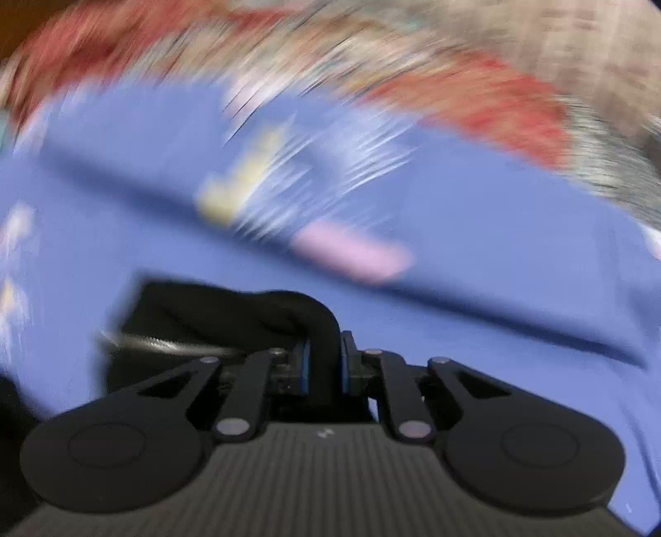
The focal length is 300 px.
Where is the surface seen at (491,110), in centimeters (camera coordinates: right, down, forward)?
(19.2, -17.5, 27.6)

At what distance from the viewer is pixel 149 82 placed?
348 millimetres

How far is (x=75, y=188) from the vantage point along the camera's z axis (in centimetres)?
29.8

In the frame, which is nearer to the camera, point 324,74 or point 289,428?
point 289,428

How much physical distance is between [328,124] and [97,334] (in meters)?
0.277

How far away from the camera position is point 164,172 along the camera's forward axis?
0.276 meters

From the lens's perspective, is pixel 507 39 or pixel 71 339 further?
pixel 507 39

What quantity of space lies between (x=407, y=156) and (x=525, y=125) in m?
0.171

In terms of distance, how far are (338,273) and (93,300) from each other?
21.0cm

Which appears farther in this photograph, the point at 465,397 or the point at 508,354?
the point at 508,354

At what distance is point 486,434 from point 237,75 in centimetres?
39.9

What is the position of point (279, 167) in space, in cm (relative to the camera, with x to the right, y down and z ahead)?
(-3.8, -9.0, 26.7)

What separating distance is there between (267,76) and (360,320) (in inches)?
11.34

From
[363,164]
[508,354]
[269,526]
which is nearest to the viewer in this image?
[269,526]

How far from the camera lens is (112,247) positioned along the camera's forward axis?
9.65 inches

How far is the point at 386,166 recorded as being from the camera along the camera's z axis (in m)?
0.256

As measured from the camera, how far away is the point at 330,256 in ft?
0.792

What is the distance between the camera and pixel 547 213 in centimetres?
23.0

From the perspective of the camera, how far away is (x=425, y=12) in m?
0.661

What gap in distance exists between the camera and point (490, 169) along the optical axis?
24.5cm

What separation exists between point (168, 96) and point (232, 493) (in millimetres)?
426

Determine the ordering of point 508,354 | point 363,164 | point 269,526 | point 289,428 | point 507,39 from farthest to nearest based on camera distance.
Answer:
point 507,39 > point 363,164 > point 508,354 > point 289,428 > point 269,526

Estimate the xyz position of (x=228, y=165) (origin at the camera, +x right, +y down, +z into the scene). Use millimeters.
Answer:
(-88, -95, 271)
